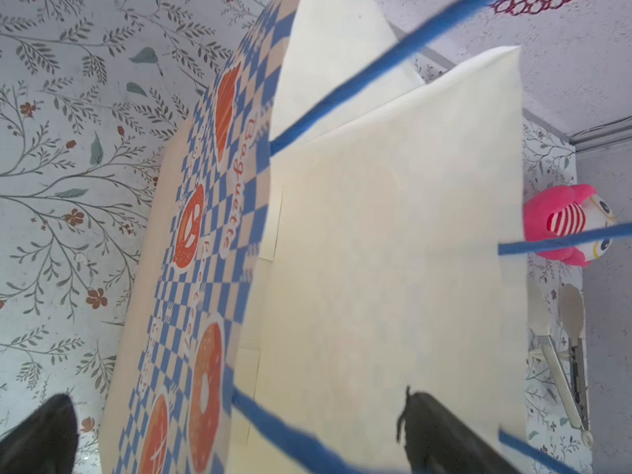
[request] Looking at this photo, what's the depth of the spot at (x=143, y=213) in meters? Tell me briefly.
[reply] It's about 0.340m away.
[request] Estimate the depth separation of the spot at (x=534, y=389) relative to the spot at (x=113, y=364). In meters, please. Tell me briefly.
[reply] That's about 0.378m.
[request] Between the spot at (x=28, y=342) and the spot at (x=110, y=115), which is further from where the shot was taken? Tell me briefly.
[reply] The spot at (x=110, y=115) is more distant.
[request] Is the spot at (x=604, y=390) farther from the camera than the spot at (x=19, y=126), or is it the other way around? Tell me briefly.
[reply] The spot at (x=604, y=390).
